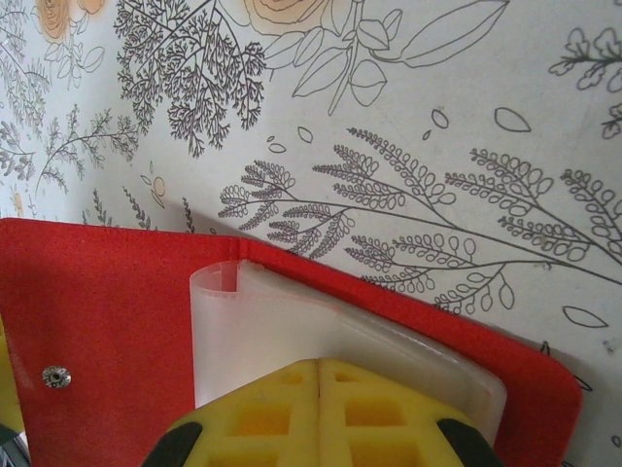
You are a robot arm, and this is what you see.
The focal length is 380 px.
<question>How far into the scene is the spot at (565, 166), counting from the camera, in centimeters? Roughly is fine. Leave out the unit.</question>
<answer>6</answer>
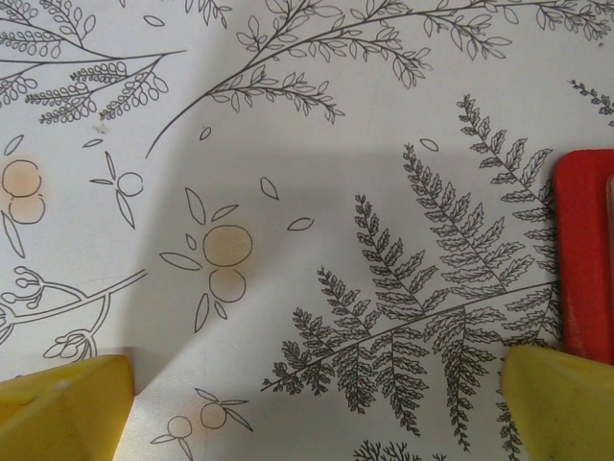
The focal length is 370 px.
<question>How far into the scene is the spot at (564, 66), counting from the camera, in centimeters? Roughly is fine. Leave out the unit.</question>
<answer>10</answer>
